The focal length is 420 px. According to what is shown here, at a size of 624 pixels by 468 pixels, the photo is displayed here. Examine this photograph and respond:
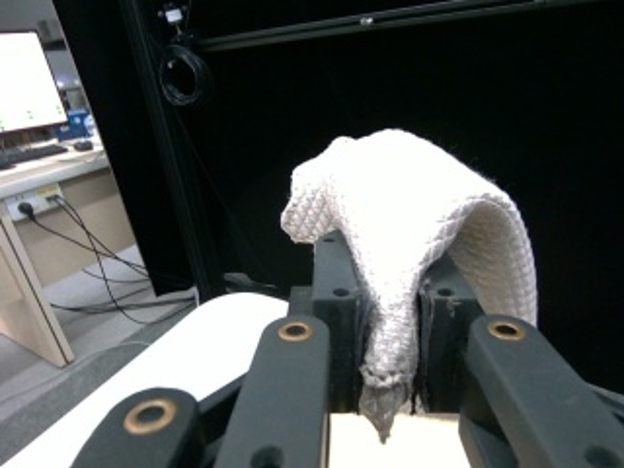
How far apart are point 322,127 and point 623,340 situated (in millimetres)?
930

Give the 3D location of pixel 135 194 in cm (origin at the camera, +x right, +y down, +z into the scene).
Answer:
(-59.3, -13.5, 146.3)

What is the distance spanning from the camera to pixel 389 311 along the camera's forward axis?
0.083 meters

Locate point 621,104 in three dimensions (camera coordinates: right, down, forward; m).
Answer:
(0.614, -0.258, 0.793)

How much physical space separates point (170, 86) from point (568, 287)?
4.133ft

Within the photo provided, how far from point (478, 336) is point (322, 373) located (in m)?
0.027

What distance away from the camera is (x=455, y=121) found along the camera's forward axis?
97.7cm

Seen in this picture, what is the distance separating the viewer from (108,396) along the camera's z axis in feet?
1.822

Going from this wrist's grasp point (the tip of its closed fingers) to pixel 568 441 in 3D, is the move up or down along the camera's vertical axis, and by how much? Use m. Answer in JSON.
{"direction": "down", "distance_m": 0.017}

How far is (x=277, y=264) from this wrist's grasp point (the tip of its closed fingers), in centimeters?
139.7

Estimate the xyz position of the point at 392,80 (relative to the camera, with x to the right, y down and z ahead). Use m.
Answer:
(0.199, -0.375, 1.021)

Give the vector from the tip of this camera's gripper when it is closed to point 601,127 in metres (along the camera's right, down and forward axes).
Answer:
(0.578, -0.226, 0.714)

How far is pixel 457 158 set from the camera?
3.304 ft

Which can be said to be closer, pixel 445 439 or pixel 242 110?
pixel 445 439

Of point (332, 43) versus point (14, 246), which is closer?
point (332, 43)

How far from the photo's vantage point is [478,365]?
0.065 meters

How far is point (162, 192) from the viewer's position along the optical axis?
1518 mm

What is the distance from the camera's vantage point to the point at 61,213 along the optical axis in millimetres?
1551

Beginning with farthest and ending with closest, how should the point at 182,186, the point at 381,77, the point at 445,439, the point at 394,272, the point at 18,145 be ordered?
the point at 18,145
the point at 182,186
the point at 381,77
the point at 445,439
the point at 394,272

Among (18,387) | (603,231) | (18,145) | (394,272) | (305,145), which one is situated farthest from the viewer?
(18,145)

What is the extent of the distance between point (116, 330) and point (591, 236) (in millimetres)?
1778

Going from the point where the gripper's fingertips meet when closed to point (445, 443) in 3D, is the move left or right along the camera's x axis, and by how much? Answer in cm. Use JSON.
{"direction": "right", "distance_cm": 11.7}

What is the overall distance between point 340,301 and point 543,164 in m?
0.992

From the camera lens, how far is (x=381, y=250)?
0.087 m

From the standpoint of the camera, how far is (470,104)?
944mm

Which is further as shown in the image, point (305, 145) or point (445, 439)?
point (305, 145)

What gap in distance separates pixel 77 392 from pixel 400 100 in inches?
57.34
